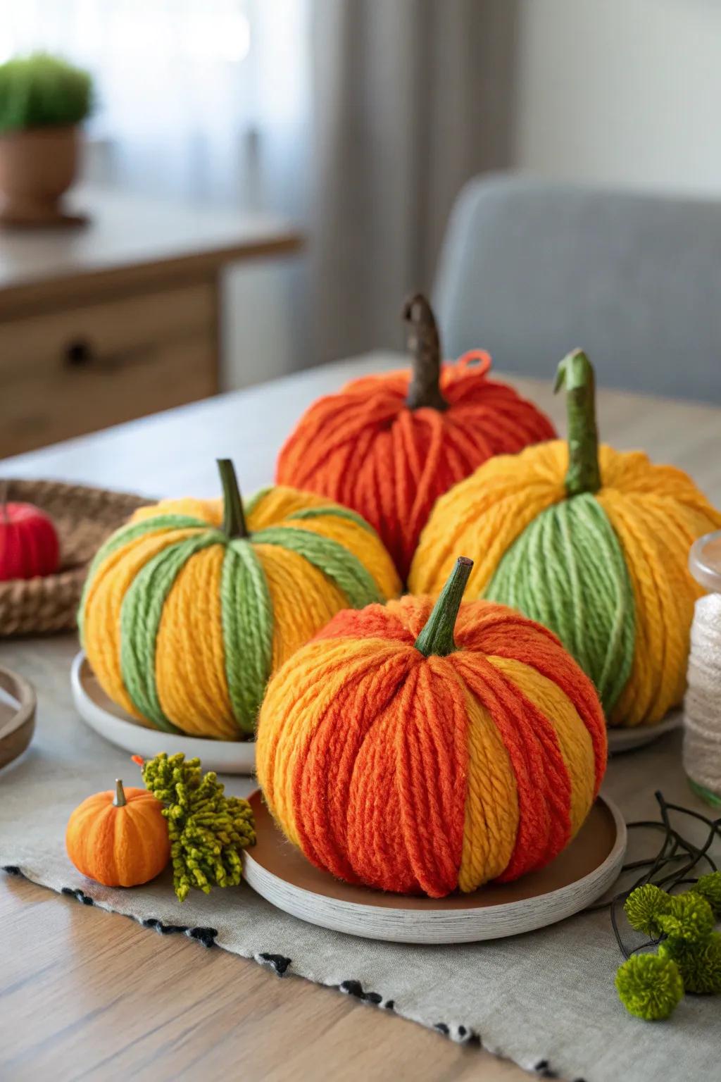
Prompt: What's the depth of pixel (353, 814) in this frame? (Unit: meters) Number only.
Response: 0.902

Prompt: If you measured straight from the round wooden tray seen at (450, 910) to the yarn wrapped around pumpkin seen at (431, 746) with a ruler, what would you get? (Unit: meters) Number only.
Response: 0.074

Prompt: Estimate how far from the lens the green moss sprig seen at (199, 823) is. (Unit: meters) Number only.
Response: 0.949

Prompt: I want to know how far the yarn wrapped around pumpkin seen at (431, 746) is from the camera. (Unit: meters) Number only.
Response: 0.898

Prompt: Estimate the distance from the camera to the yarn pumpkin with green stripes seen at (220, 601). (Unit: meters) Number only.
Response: 1.022

